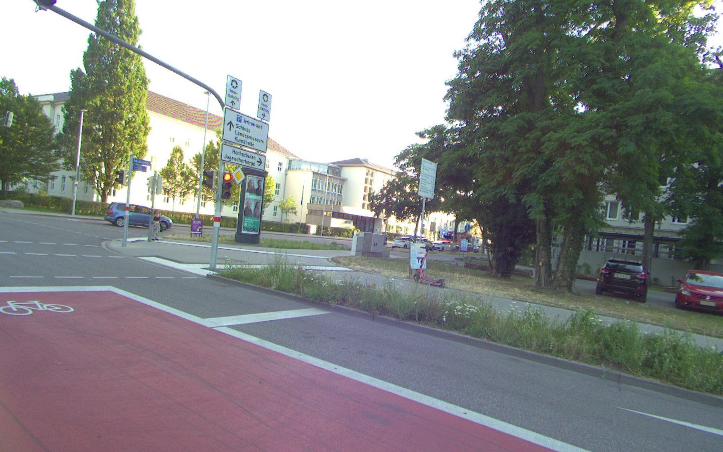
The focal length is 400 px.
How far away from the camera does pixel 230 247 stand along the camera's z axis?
21658mm

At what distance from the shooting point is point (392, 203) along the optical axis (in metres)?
39.5

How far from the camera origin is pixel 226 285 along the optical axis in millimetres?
10252

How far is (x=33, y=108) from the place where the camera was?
124 ft

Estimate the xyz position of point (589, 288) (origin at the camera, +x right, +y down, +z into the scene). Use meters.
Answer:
(11.90, 3.16, 20.65)

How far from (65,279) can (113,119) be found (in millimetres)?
35264

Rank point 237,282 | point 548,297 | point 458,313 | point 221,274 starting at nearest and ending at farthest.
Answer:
point 458,313 < point 237,282 < point 221,274 < point 548,297

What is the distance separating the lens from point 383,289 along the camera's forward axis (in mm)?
9893

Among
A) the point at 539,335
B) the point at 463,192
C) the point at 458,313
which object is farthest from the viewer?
the point at 463,192

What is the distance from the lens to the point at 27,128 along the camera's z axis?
36149 mm

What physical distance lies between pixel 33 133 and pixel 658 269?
54.3m

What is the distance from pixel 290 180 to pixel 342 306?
69.6m

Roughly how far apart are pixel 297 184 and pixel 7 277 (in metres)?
68.5

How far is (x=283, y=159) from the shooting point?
75.9 m

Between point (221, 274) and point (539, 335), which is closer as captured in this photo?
point (539, 335)

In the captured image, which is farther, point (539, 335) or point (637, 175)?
point (637, 175)

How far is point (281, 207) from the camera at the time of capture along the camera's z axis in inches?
2415

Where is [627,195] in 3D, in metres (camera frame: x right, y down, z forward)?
(8.47, -0.95, 12.67)

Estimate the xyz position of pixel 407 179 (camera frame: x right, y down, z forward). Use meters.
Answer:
(4.13, -3.98, 35.76)

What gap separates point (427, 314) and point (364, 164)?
72741 mm

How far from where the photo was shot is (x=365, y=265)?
16.7 metres

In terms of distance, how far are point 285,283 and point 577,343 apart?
638 cm

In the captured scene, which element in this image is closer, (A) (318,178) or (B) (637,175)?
(B) (637,175)
